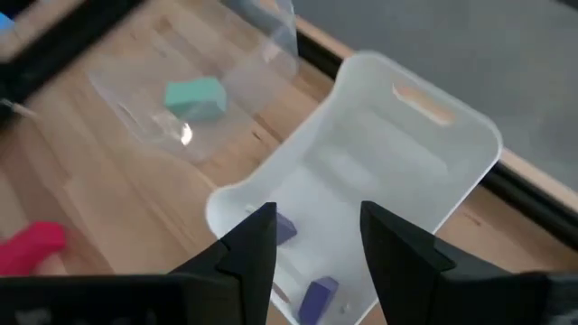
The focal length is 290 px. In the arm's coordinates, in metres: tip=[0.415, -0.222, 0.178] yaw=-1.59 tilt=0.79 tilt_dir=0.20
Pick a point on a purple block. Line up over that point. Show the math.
Purple block: at (321, 289)
Spot straight below the gripper: (348, 259)
Gap right in the image ~ -0.015 m
Gap up in the image ~ -0.025 m
Image right, in the arm's axes = (cos(yaw), sin(yaw)) = (cos(-1.59), sin(-1.59)) = (-0.019, -1.000)
Image up, in the arm's axes = (-sin(yaw), cos(yaw)) = (1.000, -0.019)
Move = gap right * image right + gap up * image up = -0.015 * (-0.019, -1.000) + (-0.025) * (1.000, -0.019) = (-0.025, 0.015) m
Goal = tip + move = (0.415, -0.222) + (-0.025, 0.015) = (0.390, -0.207) m
Length of the move = sqrt((-0.025)**2 + 0.015**2) = 0.029 m
Lined up to begin with (within 0.02 m)? 0.029 >= 0.02, so no
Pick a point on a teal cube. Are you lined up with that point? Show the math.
Teal cube: at (208, 107)
Spot straight below the gripper: (348, 259)
Gap right in the image ~ -0.115 m
Gap up in the image ~ 0.129 m
Image right, in the arm's axes = (cos(yaw), sin(yaw)) = (cos(-1.59), sin(-1.59)) = (-0.019, -1.000)
Image up, in the arm's axes = (-sin(yaw), cos(yaw)) = (1.000, -0.019)
Move = gap right * image right + gap up * image up = -0.115 * (-0.019, -1.000) + 0.129 * (1.000, -0.019) = (0.131, 0.113) m
Goal = tip + move = (0.415, -0.222) + (0.131, 0.113) = (0.546, -0.109) m
Length of the move = sqrt(0.131**2 + 0.113**2) = 0.173 m
Lined up (within 0.02 m)? 0.173 >= 0.02, so no
